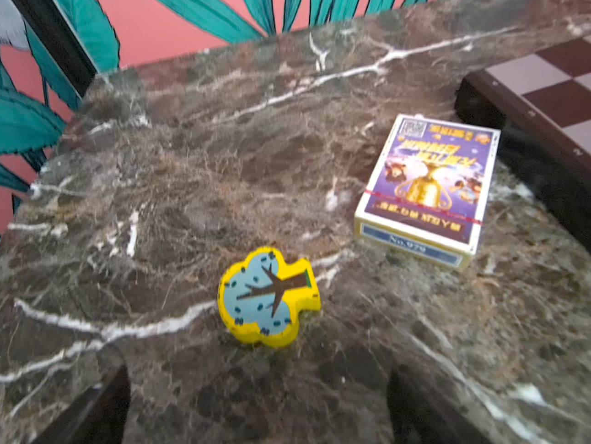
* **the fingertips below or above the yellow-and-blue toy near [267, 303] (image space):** below
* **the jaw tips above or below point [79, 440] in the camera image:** above
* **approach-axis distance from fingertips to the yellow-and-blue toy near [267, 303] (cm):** 6.1
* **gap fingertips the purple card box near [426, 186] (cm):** 14.2
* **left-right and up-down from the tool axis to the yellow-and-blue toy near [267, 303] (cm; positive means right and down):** (+0.7, +2.9)
